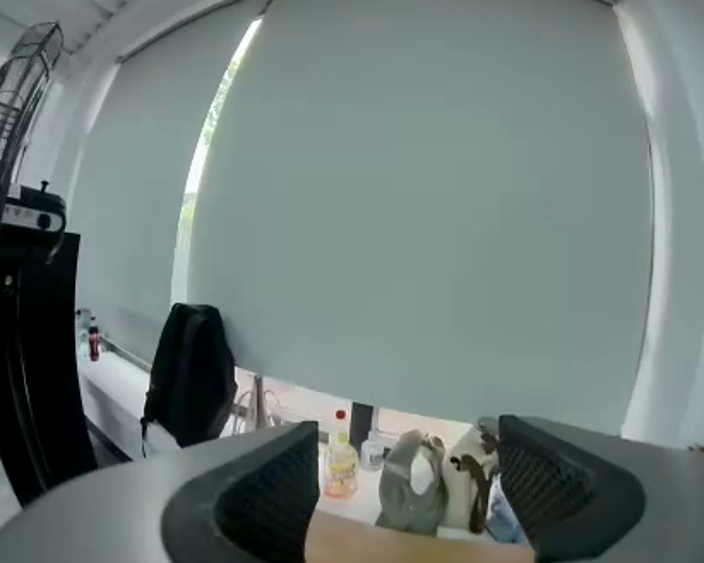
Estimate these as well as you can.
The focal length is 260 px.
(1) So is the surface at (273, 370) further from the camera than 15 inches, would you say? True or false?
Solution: True.
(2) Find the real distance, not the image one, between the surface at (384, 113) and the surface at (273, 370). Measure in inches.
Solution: 36.9 inches.
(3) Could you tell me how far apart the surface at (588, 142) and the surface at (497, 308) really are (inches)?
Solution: 25.5 inches.
